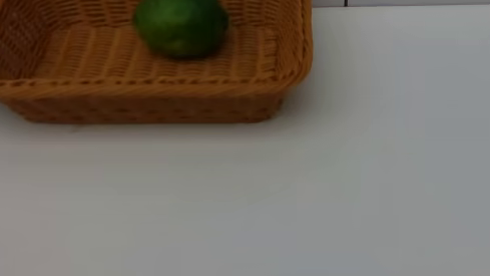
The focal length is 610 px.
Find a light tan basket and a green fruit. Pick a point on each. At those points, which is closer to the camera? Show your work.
Light tan basket: pixel (137, 97), depth ≈ 49.8 cm
Green fruit: pixel (180, 20), depth ≈ 57.1 cm
Depths: 49.8 < 57.1
Closer to the camera: light tan basket
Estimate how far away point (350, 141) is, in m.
0.542
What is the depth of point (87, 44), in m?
0.642
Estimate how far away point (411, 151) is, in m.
0.535
